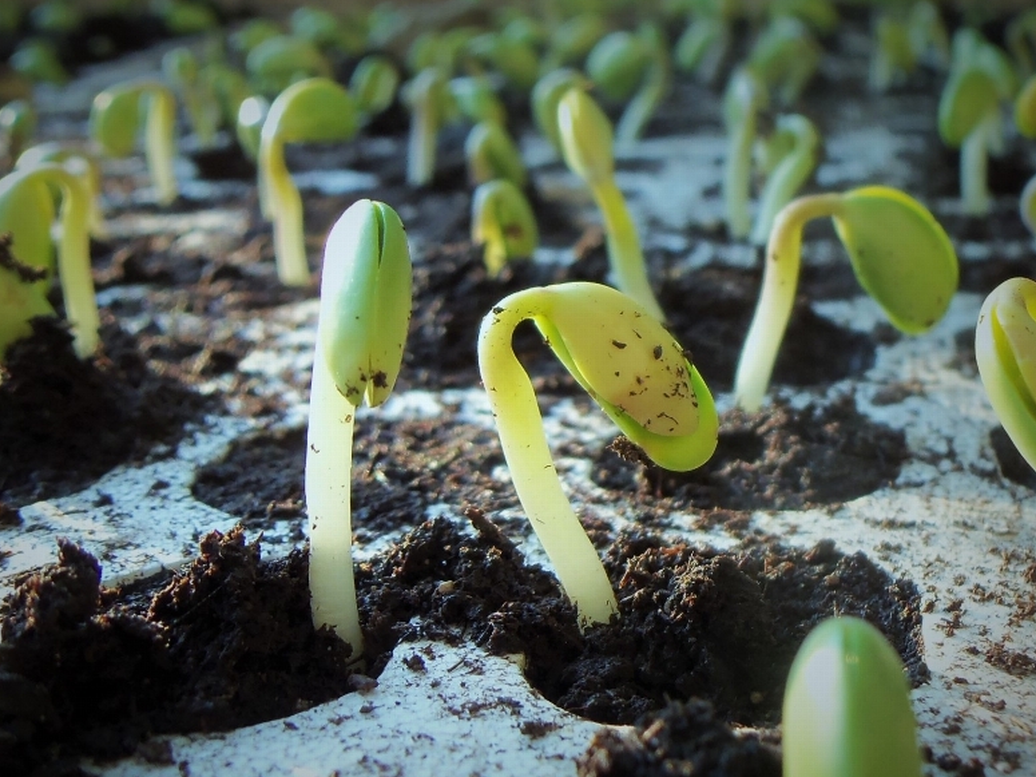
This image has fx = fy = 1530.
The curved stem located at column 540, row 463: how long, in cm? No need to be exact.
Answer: 3 cm.
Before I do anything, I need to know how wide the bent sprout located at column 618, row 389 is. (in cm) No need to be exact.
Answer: 2 cm.
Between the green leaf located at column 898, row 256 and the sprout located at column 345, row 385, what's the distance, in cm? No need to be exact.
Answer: 8 cm.
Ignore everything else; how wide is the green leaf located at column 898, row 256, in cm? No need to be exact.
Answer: 1 cm.
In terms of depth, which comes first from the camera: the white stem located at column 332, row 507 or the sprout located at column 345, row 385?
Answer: The sprout.
